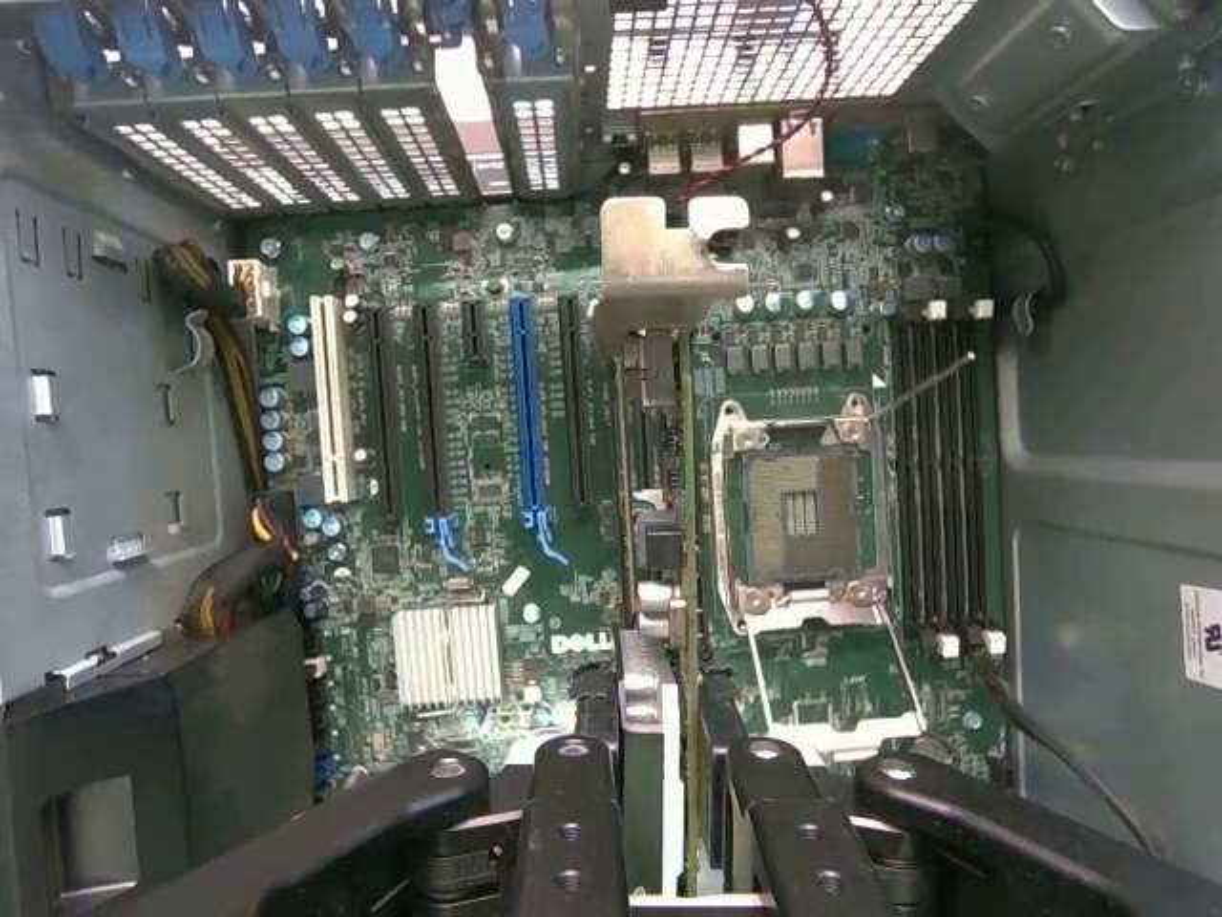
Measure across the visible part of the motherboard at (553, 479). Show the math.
True span ≈ 30.8 cm
Opposite edges: (295, 497), (996, 450)
Span in pixels = √((996 - 295)² + (497 - 450)²) = 703 px
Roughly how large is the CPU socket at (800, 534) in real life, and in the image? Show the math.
True span ≈ 8.7 cm
Opposite edges: (795, 418), (805, 620)
Span in pixels = √((805 - 795)² + (620 - 418)²) = 202 px
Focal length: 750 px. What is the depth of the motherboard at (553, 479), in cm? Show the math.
Depth = focal length · true span / span in pixels = 750 · 30.8 / 703 = 32.9 cm
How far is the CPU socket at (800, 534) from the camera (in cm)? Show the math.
Depth = focal length · true span / span in pixels = 750 · 8.7 / 202 = 32.3 cm
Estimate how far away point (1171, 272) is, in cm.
23.3
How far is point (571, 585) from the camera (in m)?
0.328
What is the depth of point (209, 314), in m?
0.280
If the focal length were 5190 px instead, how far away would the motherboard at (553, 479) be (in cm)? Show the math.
Depth = focal length · true span / span in pixels = 5190 · 30.8 / 703 = 227.4 cm
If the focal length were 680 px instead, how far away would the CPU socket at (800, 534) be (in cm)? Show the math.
Depth = focal length · true span / span in pixels = 680 · 8.7 / 202 = 29.3 cm
